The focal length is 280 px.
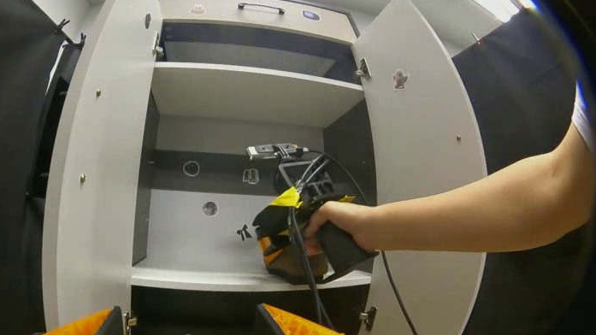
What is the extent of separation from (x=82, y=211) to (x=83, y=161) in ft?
0.169

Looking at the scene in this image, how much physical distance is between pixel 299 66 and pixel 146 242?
70.9 cm

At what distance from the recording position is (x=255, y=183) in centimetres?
71.0

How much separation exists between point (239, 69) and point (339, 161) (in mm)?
361

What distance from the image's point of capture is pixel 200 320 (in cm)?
56.9

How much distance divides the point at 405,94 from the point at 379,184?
8.17 inches

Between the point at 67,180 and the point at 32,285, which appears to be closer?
the point at 67,180

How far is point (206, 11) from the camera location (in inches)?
22.35

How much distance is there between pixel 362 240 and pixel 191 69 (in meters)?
0.464

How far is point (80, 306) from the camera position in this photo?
0.491ft

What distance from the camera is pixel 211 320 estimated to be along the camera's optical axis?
1.927 feet

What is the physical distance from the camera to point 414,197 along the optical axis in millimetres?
451

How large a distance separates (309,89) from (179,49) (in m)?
0.378

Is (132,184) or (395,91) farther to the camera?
(395,91)

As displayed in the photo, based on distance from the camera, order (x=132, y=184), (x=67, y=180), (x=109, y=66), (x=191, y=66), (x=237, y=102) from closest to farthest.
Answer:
1. (x=67, y=180)
2. (x=109, y=66)
3. (x=132, y=184)
4. (x=191, y=66)
5. (x=237, y=102)

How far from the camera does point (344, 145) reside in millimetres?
709

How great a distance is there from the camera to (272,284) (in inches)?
16.35

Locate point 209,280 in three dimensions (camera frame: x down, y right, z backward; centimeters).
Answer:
(22.3, -14.1, -41.7)

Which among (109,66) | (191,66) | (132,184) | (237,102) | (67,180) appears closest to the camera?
(67,180)

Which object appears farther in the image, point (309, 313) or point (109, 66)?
point (309, 313)

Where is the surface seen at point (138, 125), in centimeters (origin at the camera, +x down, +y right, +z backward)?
(-8.5, -25.3, -38.7)

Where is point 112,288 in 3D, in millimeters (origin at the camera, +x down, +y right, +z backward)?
(172, -217, -247)

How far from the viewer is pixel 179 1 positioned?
0.556 metres
